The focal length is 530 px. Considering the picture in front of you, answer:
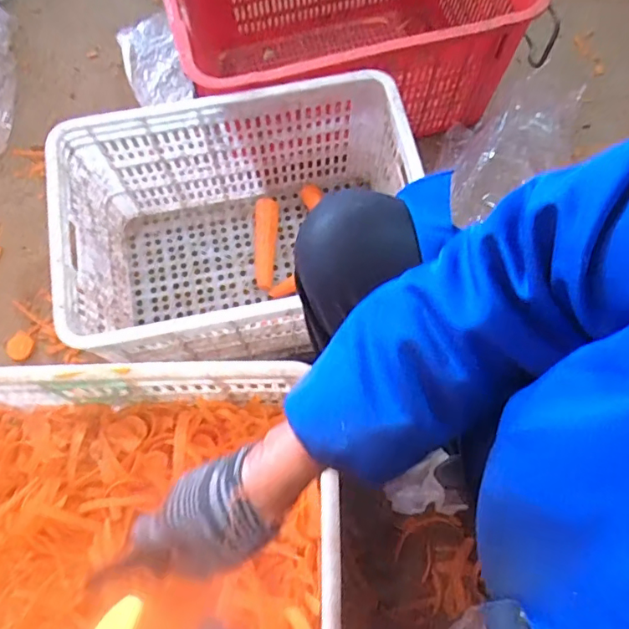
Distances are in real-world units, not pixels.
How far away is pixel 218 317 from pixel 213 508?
0.340m

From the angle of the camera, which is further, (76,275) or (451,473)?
(76,275)

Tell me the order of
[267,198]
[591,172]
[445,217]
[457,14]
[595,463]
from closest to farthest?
[595,463], [591,172], [445,217], [267,198], [457,14]

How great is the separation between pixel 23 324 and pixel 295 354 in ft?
1.759

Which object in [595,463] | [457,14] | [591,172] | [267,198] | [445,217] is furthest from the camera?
[457,14]

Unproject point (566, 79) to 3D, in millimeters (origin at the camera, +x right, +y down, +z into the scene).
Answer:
(501, -466, 1053)

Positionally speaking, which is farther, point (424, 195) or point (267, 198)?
point (267, 198)

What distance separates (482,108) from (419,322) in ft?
2.765

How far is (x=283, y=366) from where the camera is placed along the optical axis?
2.057 ft

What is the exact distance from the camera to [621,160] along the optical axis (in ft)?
0.946

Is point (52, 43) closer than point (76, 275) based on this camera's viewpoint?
No

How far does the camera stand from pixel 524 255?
0.330m

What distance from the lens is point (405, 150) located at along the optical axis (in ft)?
2.568

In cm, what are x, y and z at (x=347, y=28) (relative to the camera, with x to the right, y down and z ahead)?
(8.4, -72.4, 134.3)

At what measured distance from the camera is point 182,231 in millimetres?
1052

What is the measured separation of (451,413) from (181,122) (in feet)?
2.211

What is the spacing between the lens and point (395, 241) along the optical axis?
0.471 meters

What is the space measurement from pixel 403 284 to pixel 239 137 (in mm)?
624

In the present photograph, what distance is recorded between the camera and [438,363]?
0.373m

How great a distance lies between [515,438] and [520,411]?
0.016m

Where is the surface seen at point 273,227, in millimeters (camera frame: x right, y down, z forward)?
(-82, -173, 1050)

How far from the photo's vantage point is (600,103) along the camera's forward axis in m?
1.145

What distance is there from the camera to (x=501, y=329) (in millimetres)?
351
